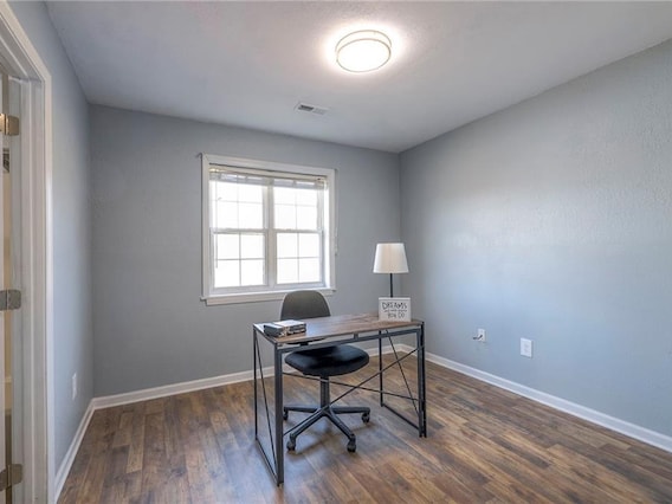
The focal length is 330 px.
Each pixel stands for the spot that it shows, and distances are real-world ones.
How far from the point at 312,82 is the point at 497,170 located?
1830 mm

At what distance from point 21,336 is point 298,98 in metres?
2.32

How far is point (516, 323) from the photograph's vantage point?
2951 mm

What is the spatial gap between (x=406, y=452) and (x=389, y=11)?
2494 millimetres

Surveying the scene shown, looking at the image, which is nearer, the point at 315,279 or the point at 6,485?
the point at 6,485

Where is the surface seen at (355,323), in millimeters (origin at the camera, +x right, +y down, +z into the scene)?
(127, 485, 2266)

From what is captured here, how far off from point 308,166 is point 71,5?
2270 millimetres

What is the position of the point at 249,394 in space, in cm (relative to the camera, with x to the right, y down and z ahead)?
(-77, 125, 289)

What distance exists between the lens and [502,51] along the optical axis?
7.01 ft

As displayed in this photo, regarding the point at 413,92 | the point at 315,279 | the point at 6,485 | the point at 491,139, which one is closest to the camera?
the point at 6,485

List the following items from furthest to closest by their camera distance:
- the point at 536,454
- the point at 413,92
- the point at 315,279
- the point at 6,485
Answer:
1. the point at 315,279
2. the point at 413,92
3. the point at 536,454
4. the point at 6,485

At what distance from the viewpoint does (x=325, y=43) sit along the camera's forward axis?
1.96m

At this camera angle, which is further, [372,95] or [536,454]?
[372,95]

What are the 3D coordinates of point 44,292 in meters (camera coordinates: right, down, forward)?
(-1.37, 0.19, 1.50)

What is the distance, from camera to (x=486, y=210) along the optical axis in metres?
3.19

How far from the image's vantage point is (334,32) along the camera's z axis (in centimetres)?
187

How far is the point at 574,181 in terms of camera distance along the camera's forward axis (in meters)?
2.56

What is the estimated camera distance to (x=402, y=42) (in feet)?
6.52

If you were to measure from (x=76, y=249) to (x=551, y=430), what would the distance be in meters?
3.44

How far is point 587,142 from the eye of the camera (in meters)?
2.48

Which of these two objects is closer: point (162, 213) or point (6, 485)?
point (6, 485)

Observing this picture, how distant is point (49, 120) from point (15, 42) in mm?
403

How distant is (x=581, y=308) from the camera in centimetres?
253
